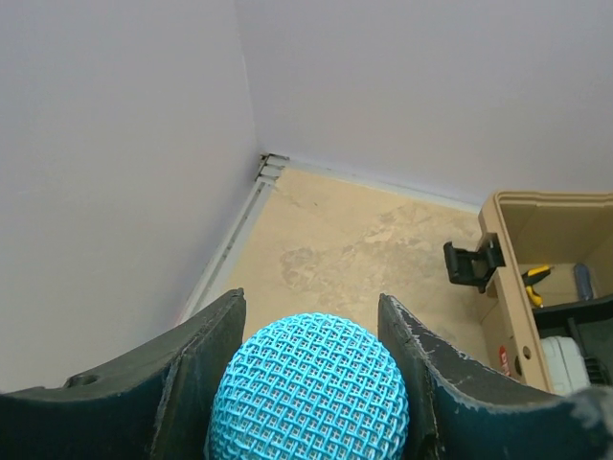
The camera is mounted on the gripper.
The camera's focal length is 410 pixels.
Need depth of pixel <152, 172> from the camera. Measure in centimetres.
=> 54.3 cm
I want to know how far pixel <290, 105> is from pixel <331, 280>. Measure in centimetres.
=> 31.3 cm
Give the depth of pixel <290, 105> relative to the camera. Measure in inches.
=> 28.7 in
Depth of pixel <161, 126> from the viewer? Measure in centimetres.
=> 53.1 cm
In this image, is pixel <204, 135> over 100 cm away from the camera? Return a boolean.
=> false
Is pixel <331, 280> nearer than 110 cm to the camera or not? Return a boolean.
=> true
